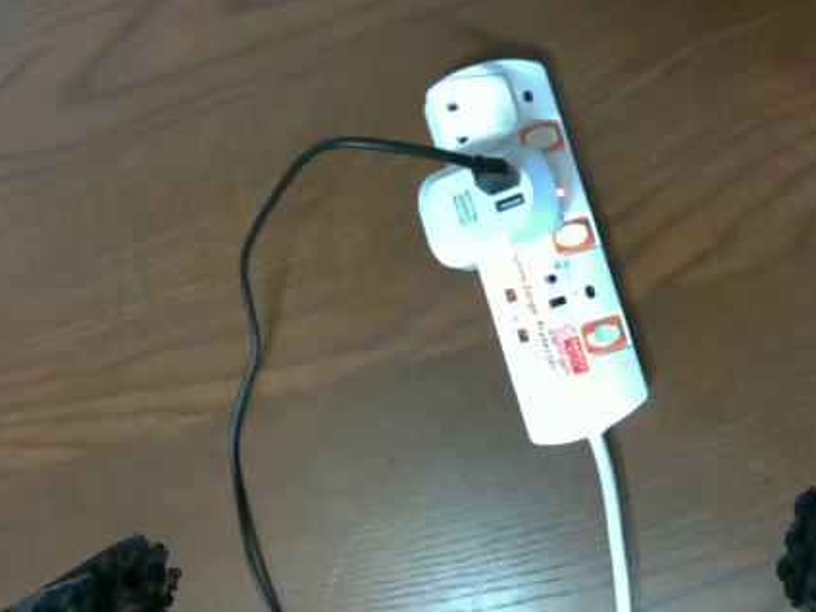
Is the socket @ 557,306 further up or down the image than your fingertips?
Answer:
up
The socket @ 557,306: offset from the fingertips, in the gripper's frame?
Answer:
5.4 centimetres to the right, 4.9 centimetres down and 23.2 centimetres forward
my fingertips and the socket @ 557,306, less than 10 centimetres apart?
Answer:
no
